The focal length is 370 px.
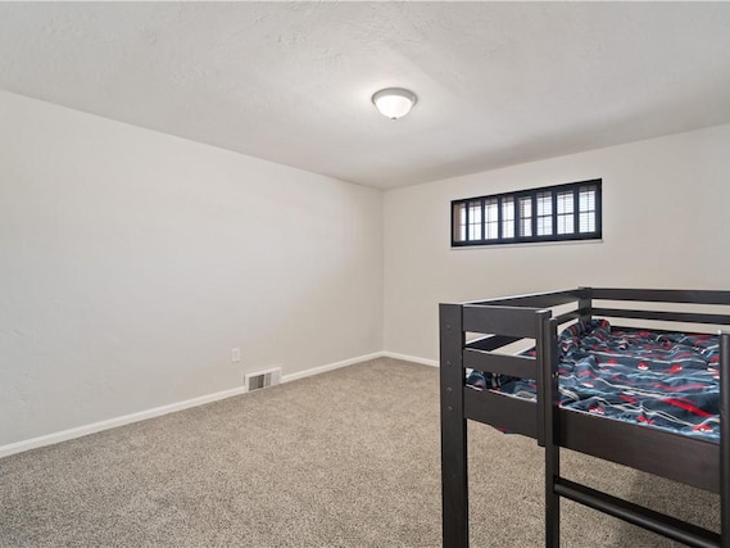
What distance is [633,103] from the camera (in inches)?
89.6

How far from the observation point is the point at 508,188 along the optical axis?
12.3ft

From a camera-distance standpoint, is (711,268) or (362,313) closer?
(711,268)

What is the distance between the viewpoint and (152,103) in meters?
2.46

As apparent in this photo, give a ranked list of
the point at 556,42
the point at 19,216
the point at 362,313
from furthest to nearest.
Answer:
the point at 362,313, the point at 19,216, the point at 556,42

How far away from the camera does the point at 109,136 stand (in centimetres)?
274

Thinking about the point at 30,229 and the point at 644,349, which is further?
the point at 30,229

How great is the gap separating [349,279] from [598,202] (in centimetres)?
268

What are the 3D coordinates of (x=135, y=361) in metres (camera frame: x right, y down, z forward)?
(-1.73, 0.66, 2.88)

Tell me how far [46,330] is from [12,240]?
60 cm

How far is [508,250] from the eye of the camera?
12.3 feet

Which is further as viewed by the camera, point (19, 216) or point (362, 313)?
point (362, 313)

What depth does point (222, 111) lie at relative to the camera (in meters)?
2.55

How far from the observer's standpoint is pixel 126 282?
9.33 ft

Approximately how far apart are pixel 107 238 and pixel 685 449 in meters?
3.32

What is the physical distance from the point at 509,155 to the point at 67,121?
11.2 ft

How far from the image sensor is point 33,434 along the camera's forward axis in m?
2.47

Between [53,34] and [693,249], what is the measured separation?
414cm

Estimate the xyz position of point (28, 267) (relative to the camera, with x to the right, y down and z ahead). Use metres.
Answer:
(-2.13, -0.04, 2.46)

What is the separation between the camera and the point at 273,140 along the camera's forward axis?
3083mm

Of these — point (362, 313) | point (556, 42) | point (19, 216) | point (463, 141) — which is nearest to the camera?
point (556, 42)

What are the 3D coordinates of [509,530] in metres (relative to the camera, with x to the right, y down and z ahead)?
(0.62, 1.09, 1.56)

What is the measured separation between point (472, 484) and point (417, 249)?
2.96m
